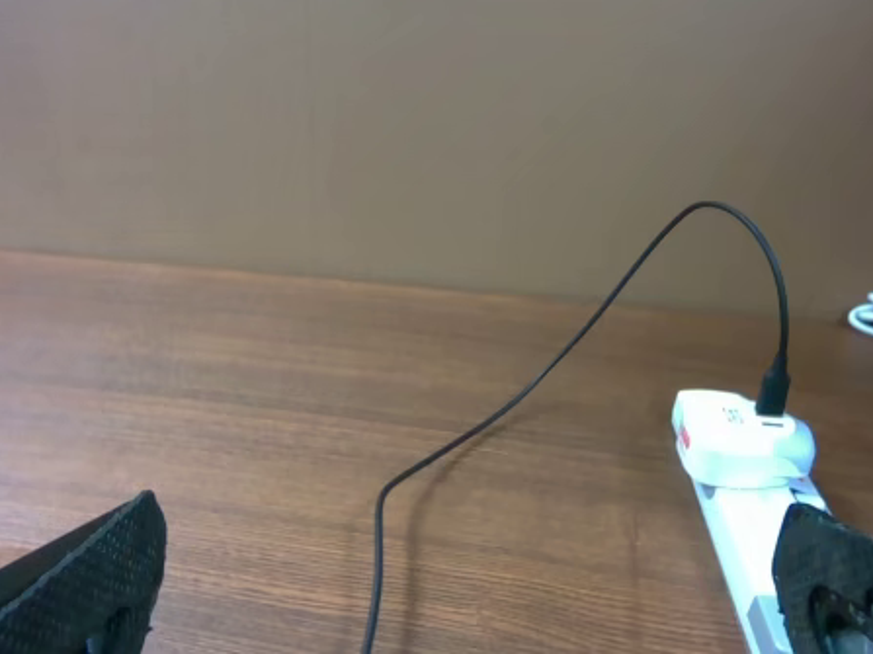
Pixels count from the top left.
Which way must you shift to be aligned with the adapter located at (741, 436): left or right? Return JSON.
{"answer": "right"}
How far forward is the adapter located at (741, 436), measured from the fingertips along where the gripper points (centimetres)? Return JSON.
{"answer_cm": 20.8}
